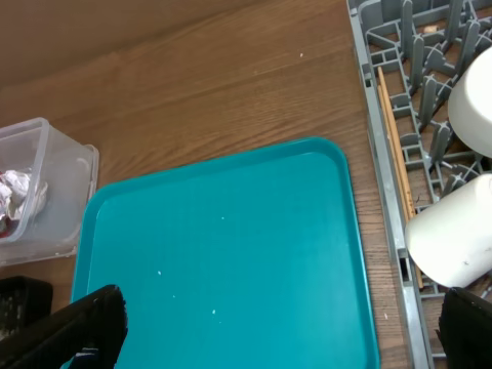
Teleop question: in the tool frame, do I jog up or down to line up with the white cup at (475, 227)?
down

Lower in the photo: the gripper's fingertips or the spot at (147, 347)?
the spot at (147, 347)

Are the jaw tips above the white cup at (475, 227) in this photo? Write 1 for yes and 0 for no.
0

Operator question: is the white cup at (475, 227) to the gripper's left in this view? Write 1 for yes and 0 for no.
0

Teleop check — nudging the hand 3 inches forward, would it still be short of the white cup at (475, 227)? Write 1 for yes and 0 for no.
1

